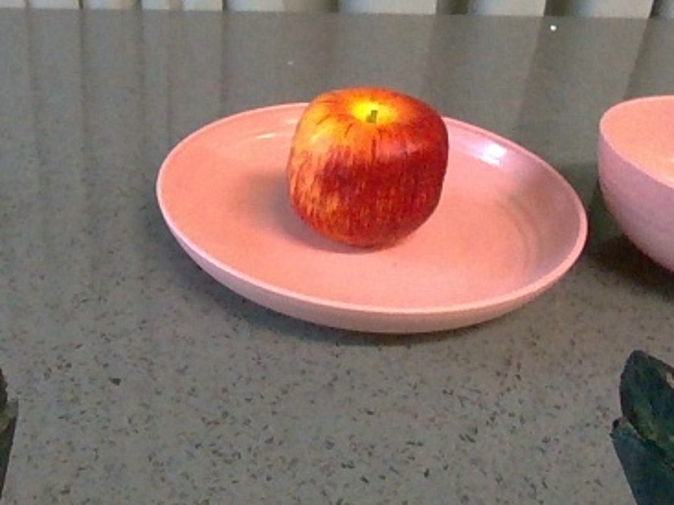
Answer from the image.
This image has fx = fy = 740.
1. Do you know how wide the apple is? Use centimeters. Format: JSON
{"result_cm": 6.6}
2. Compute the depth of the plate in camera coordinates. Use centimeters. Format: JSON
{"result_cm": 33.7}
